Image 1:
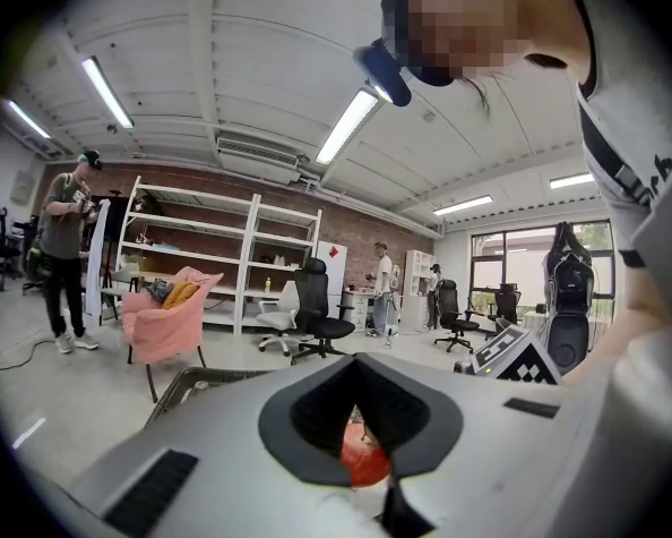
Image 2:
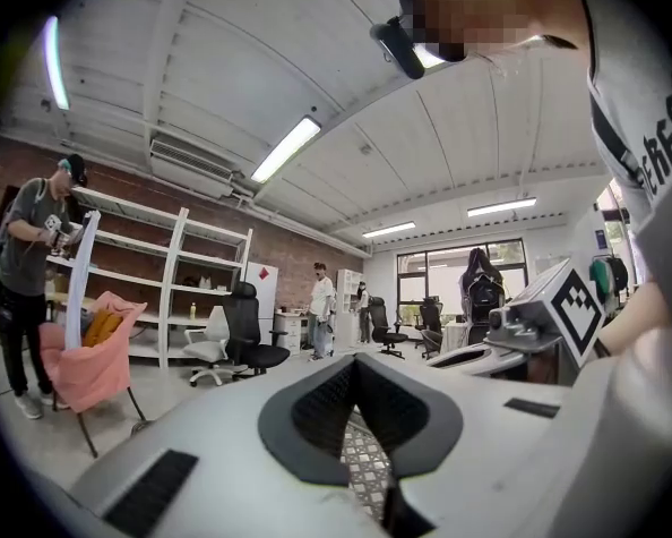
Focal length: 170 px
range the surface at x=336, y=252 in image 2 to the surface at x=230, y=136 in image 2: 3.2 metres.
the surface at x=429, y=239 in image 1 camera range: 4.2 metres.
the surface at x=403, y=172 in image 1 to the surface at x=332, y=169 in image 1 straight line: 1.1 metres.
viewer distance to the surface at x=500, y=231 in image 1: 2.8 metres.
